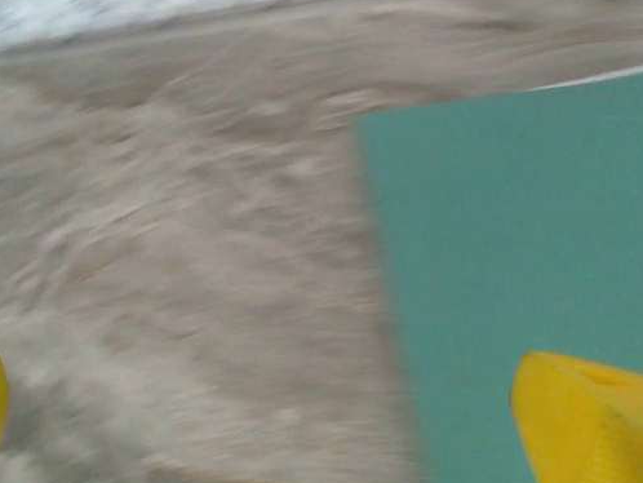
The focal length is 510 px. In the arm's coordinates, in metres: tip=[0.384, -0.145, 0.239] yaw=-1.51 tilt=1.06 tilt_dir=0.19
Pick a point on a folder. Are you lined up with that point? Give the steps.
Folder: at (528, 255)
Spot straight below the gripper: (351, 479)
Gap right in the picture ≈ 0.119 m
Gap up in the picture ≈ 0.116 m
Picture right, in the arm's axes = (cos(yaw), sin(yaw)) = (cos(-1.51), sin(-1.51)) = (0.061, -0.998)
Picture up, in the arm's axes = (-sin(yaw), cos(yaw)) = (0.998, 0.061)
Move = gap right × picture right + gap up × picture up = 0.119 × (0.061, -0.998) + 0.116 × (0.998, 0.061) = (0.123, -0.112) m
New position = tip + move = (0.384, -0.145) + (0.123, -0.112) = (0.507, -0.257) m
Length of the move = √(0.123² + (-0.112)²) = 0.166 m
Lined up (within 0.02 m)? 0.166 ≥ 0.02, so no
